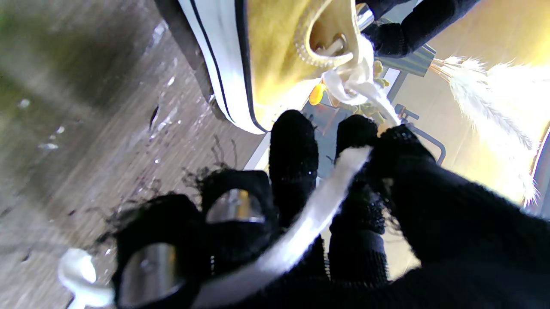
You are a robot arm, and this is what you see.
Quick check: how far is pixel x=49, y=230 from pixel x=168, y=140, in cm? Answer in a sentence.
Taking depth into account, pixel x=49, y=230 and pixel x=168, y=140 are 7.6 centimetres apart.
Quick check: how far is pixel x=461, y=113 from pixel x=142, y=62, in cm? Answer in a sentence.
Taking depth into account, pixel x=461, y=113 and pixel x=142, y=62 are 59.9 centimetres apart.
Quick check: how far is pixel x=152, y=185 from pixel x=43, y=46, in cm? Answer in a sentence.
Taking depth into account, pixel x=152, y=185 and pixel x=43, y=46 are 12.8 centimetres apart.
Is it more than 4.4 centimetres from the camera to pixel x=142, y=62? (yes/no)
Yes.
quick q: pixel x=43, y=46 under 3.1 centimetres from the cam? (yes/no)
No.
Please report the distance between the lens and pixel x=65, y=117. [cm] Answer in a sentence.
The z-distance from the camera to pixel x=65, y=117 is 8.1 centimetres.
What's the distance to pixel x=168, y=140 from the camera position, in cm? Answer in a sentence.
The camera's distance to pixel x=168, y=140 comes out to 15.9 centimetres.
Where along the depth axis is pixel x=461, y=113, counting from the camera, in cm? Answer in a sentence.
The camera sees pixel x=461, y=113 at a depth of 48.9 centimetres.
